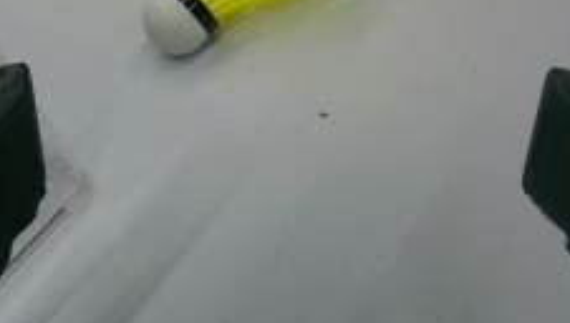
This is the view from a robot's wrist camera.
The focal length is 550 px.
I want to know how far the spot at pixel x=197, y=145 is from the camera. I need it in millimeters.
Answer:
Depth: 189 mm.
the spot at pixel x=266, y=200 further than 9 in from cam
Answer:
no
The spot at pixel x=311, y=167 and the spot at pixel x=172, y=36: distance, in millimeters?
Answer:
It comes to 75 mm.
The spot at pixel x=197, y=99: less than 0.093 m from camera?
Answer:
no
